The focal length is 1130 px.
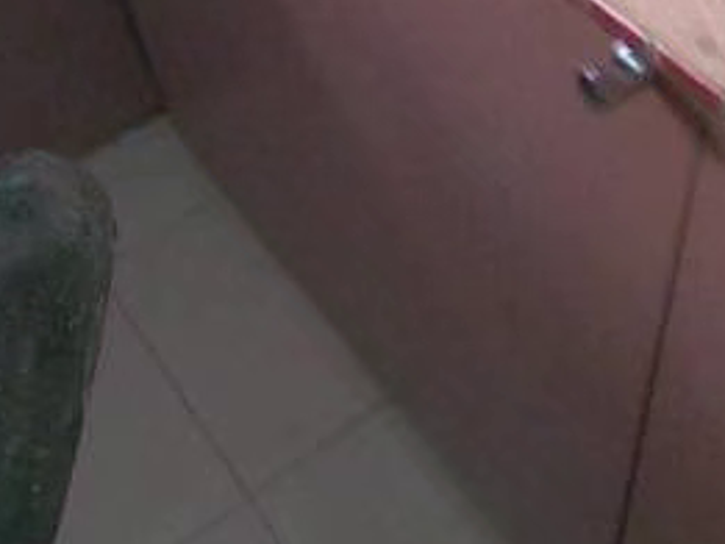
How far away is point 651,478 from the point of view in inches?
19.90

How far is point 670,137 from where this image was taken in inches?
12.54

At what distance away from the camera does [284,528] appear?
92.2 centimetres

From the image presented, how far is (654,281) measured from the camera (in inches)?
15.16

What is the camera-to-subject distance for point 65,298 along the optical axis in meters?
0.09

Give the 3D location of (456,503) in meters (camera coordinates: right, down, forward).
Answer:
(0.075, 0.180, 0.913)

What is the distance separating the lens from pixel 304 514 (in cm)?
92.5

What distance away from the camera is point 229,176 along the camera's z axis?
1042 mm

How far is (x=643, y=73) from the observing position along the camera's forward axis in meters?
0.30

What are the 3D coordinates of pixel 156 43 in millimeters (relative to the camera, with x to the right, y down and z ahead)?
(-188, -211, 1019)

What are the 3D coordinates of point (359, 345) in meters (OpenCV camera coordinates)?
(-0.002, 0.059, 0.955)

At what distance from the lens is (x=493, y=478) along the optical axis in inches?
32.41
